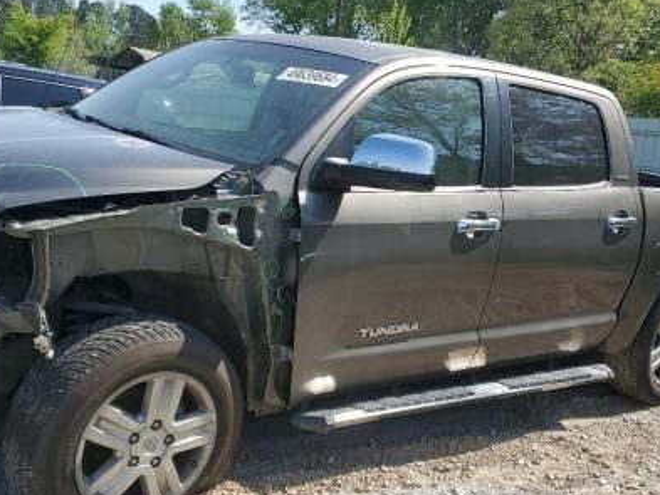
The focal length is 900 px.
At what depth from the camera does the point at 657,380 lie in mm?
5800

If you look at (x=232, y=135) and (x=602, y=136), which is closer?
(x=232, y=135)

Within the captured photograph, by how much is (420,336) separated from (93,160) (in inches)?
68.0

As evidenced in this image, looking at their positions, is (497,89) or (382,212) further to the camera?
(497,89)

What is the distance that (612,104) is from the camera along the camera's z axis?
17.4 ft

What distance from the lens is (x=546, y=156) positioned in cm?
474

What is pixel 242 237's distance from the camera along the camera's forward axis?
11.4 feet

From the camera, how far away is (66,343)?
126 inches

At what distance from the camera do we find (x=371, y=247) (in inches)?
150

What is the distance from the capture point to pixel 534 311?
4702mm

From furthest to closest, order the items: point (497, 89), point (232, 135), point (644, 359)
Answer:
point (644, 359) > point (497, 89) > point (232, 135)

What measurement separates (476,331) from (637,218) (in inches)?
53.0

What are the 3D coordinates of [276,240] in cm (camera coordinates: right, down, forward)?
(-21, -3, 356)

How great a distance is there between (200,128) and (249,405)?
122cm

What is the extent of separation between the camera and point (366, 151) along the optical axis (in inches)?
141

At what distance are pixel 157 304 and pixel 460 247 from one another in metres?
1.44

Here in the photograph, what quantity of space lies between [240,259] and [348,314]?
22.9 inches

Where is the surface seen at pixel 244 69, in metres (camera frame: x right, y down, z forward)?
(-0.40, -0.83, 4.24)

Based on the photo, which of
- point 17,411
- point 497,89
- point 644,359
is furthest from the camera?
point 644,359

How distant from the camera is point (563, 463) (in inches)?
185

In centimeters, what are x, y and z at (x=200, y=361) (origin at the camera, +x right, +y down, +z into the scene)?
(-49, 43, 336)

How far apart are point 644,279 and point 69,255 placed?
348 cm

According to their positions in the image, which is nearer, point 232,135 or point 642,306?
point 232,135
